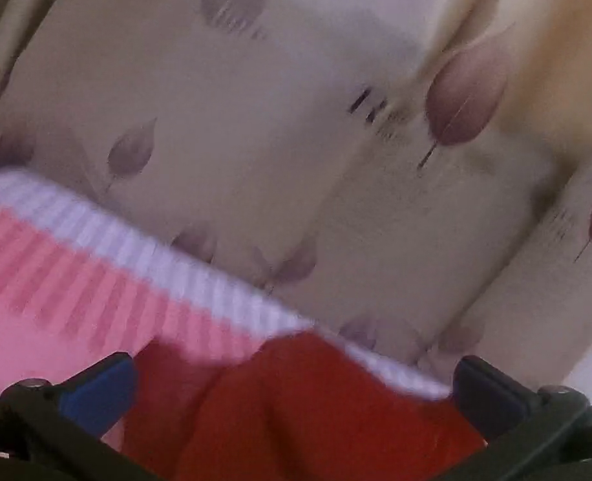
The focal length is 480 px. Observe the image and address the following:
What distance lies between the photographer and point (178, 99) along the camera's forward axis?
566mm

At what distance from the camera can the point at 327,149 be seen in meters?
0.561

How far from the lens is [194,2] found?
517 millimetres

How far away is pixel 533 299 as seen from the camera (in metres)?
0.591

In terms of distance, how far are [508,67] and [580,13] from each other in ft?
0.477

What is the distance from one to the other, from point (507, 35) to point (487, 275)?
0.301m

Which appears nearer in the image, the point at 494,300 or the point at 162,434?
the point at 162,434

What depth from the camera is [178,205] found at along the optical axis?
0.608m

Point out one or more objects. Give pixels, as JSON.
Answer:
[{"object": "red garment", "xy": [304, 414]}]

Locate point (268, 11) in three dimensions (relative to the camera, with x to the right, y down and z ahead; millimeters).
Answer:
(-34, -273, 531)

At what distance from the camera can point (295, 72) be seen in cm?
55.4

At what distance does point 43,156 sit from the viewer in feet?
1.894

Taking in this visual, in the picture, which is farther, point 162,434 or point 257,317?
point 257,317

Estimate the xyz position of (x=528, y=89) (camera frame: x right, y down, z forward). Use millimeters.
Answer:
(277, -180, 507)

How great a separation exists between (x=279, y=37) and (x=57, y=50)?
0.274m

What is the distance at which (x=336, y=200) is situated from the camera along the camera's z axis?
22.09 inches

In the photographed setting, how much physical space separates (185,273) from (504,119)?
1.421 ft

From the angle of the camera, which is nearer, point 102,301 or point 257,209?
point 102,301
